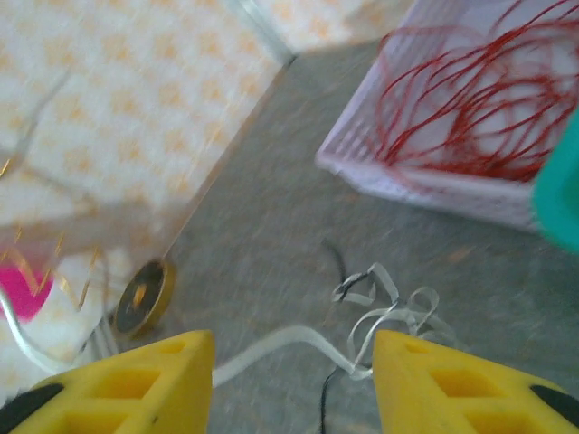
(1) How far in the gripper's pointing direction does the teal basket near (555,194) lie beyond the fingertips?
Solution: I'd say 11.5 centimetres.
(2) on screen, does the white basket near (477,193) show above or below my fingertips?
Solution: The white basket near (477,193) appears above the fingertips in the photo.
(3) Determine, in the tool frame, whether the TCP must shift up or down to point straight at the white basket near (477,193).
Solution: Go down.
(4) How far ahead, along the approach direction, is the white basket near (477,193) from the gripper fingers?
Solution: 17.3 centimetres forward.
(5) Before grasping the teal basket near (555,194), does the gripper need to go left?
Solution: No.
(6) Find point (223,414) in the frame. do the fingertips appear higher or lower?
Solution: The fingertips are higher in the frame.
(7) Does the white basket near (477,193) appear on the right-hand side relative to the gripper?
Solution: Yes.
